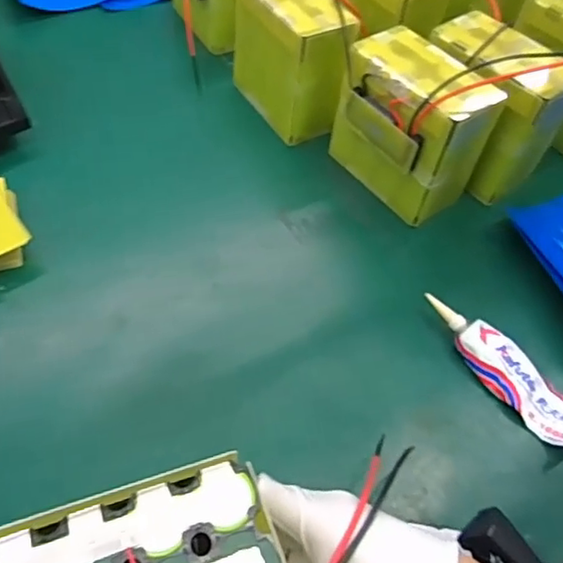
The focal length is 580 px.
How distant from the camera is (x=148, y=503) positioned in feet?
0.976

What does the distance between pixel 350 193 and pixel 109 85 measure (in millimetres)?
341

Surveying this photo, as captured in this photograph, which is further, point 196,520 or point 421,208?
point 421,208

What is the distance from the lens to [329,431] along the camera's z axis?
472 mm

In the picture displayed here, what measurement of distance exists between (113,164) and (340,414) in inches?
14.21

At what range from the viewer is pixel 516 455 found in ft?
1.618

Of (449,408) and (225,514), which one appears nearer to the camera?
(225,514)

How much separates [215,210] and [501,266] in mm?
291

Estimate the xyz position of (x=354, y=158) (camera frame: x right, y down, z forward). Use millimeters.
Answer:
(81, -138, 638)

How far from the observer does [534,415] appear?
50.8cm

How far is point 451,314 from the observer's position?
54.0 centimetres

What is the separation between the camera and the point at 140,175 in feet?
2.019

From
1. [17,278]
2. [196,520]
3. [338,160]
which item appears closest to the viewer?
[196,520]

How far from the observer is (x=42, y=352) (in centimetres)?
49.3

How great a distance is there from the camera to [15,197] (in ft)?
1.915

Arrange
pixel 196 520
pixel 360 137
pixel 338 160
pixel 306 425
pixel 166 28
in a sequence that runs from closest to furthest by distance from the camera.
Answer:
pixel 196 520 → pixel 306 425 → pixel 360 137 → pixel 338 160 → pixel 166 28

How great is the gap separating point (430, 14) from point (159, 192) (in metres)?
0.375

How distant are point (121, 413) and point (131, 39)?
55.3cm

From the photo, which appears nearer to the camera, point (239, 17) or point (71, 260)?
point (71, 260)

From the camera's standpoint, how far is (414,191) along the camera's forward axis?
58.9cm

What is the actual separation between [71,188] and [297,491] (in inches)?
15.81

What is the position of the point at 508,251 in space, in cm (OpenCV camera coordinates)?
(22.5, -3.0, 58.7)

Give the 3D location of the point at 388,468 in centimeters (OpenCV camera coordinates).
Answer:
(7.1, 12.4, 39.9)
